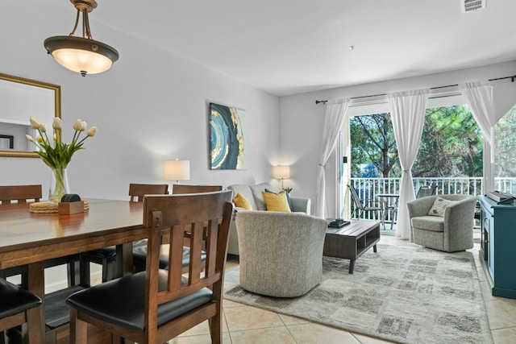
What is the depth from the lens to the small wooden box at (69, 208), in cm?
168.6
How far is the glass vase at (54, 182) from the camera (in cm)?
187.0
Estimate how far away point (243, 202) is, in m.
4.434
